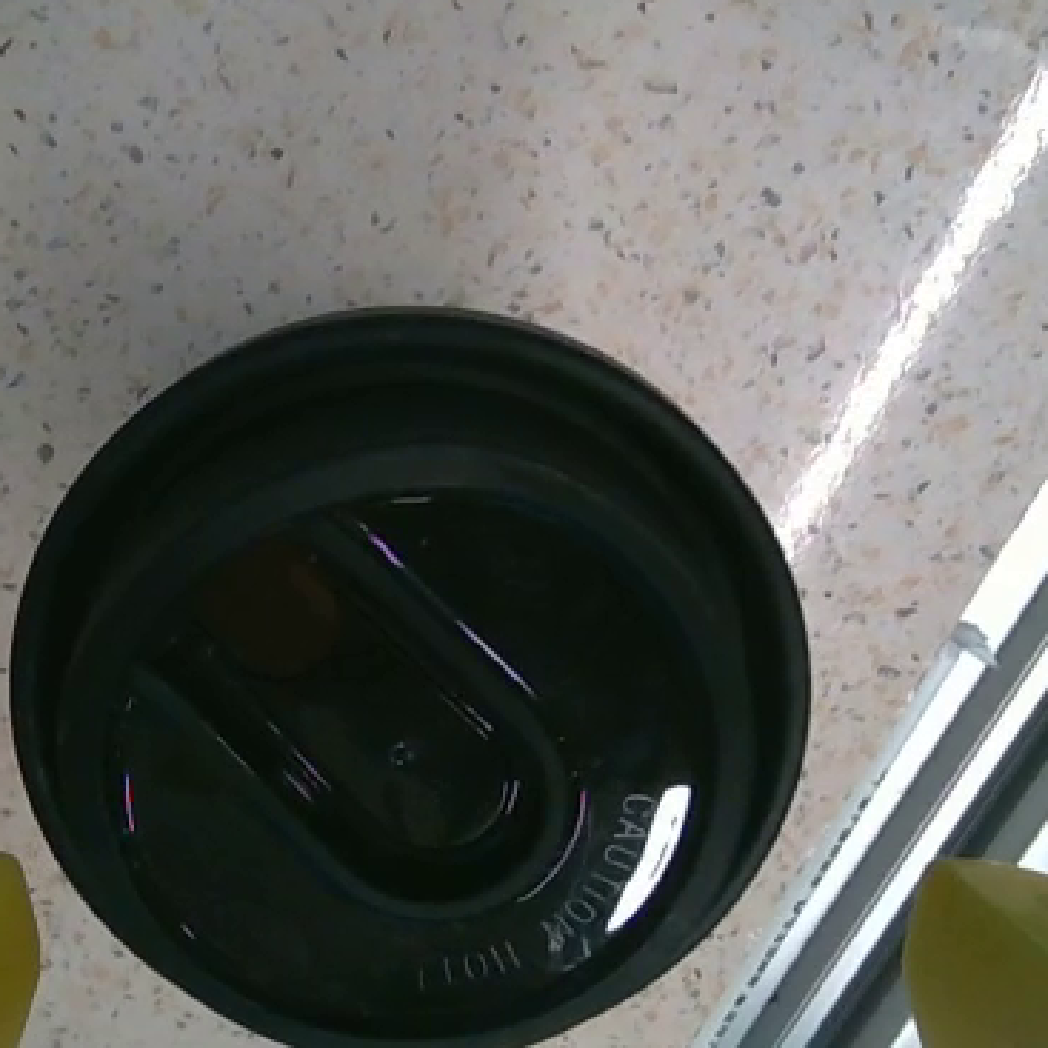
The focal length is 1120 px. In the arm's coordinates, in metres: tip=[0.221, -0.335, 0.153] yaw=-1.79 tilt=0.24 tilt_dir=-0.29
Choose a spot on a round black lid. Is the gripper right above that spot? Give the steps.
Round black lid: at (412, 681)
Going straight down, the gripper lands at: (466, 784)
Offset right in the image ≈ -0.006 m
Offset up in the image ≈ 0.012 m
Image right, in the arm's axes = (cos(yaw), sin(yaw)) = (cos(-1.79), sin(-1.79)) = (-0.217, -0.976)
Image up, in the arm's axes = (-sin(yaw), cos(yaw)) = (0.976, -0.217)
Move = offset right × image right + offset up × image up = -0.006 × (-0.217, -0.976) + 0.012 × (0.976, -0.217) = (0.013, 0.003) m
Goal = tip + move = (0.221, -0.335) + (0.013, 0.003) = (0.234, -0.332) m
Distance to move = √(0.013² + 0.003²) = 0.013 m
Lined up (within 0.02 m)? 0.013 < 0.02, so yes
